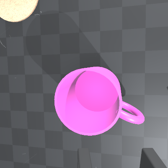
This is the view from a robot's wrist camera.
Measure how far the mug @ 92,101 and pixel 1,2 are from each other. [cm] A rough figure will do. Just the number.
25

Compute the depth of pixel 44,76 in camera coordinates. [cm] A rough figure will do. Just the number.
34

Find the distance between pixel 20,109 and pixel 16,138. [cm] A rough figure will do. Just the number.
6

For this image, is pixel 166,59 less than 10 centimeters away from the camera? True or false?
False

Pixel 72,65 is less than 40 centimeters from camera, true? True or false?
True

Could you estimate how far pixel 20,109 is from the camera in cm? A rough figure will do. Just the number.
35

Has the mug @ 92,101 got more than 10 centimeters of space between it and the camera? True or false?
True

